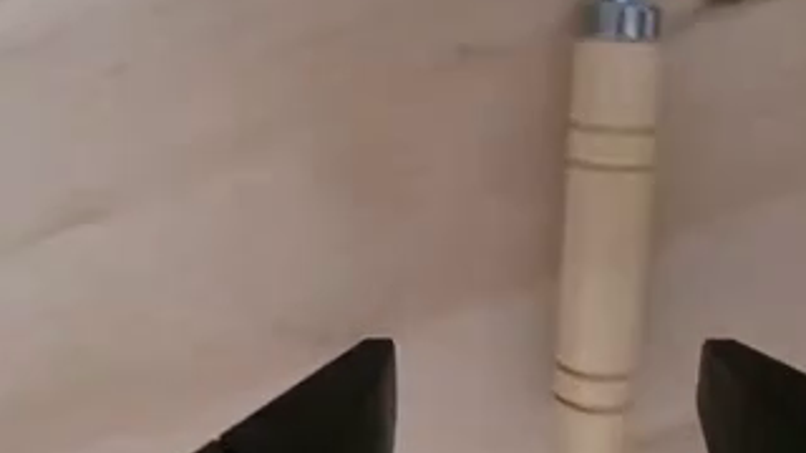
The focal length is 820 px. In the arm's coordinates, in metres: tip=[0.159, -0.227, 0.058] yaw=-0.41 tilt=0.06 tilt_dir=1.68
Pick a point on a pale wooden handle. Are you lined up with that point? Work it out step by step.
Pale wooden handle: pixel (603, 247)
Spot straight below the gripper: (537, 233)
Offset right in the picture ≈ 0.012 m
Offset up in the picture ≈ 0.002 m
Picture right, in the arm's axes = (cos(yaw), sin(yaw)) = (cos(-0.41), sin(-0.41)) = (0.917, -0.399)
Picture up, in the arm's axes = (-sin(yaw), cos(yaw)) = (0.399, 0.917)
Move = offset right * picture right + offset up * picture up = 0.012 * (0.917, -0.399) + 0.002 * (0.399, 0.917) = (0.012, -0.003) m
Goal = tip + move = (0.159, -0.227) + (0.012, -0.003) = (0.171, -0.230) m
Length of the move = sqrt(0.012^2 + (-0.003)^2) = 0.012 m
Lined up (within 0.02 m)? 0.012 < 0.02, so yes
